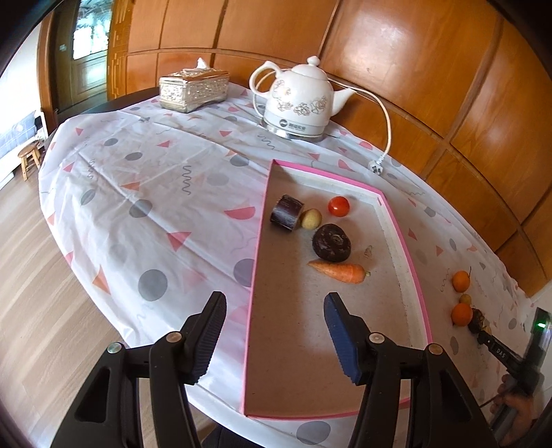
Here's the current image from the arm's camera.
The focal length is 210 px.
### If a horizontal line sweeps down the photo from its top edge, which would it touch first, the white kettle at x=302, y=98 or the dark round fruit at x=330, y=241? Return JSON.
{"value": "the white kettle"}

### If the photo is trimmed a little at a time from the bottom, which of the cut dark cylinder at x=286, y=212 or the white kettle at x=302, y=98 gets cut off first? Return JSON.
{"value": "the cut dark cylinder"}

